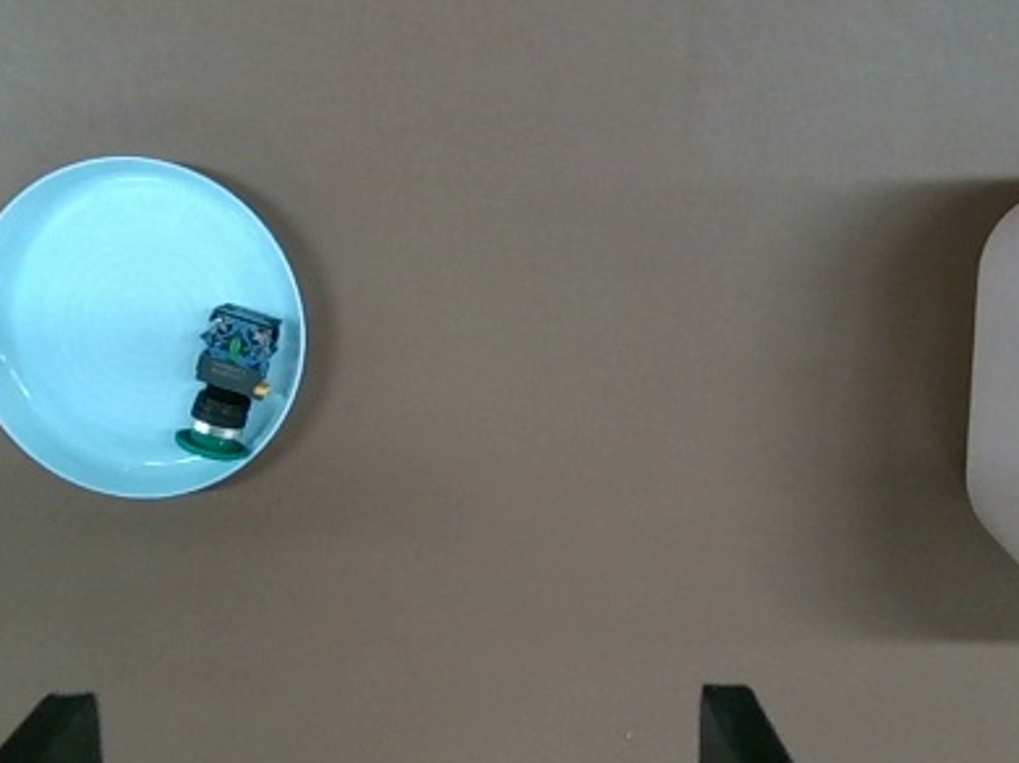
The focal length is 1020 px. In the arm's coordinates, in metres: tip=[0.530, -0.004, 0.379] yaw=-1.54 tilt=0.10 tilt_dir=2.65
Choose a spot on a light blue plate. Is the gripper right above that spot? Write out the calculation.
Light blue plate: pixel (100, 275)
Where the gripper would land: (488, 313)
Gap right in the image ≈ -0.209 m
Gap up in the image ≈ 0.023 m
Image right, in the arm's axes = (cos(yaw), sin(yaw)) = (cos(-1.54), sin(-1.54)) = (0.031, -1.000)
Image up, in the arm's axes = (-sin(yaw), cos(yaw)) = (1.000, 0.031)
Move = gap right * image right + gap up * image up = -0.209 * (0.031, -1.000) + 0.023 * (1.000, 0.031) = (0.017, 0.210) m
Target = tip + move = (0.530, -0.004) + (0.017, 0.210) = (0.547, 0.206) m
Length of the move = sqrt(0.017^2 + 0.210^2) = 0.211 m
Lined up (within 0.02 m)? 0.211 >= 0.02, so no
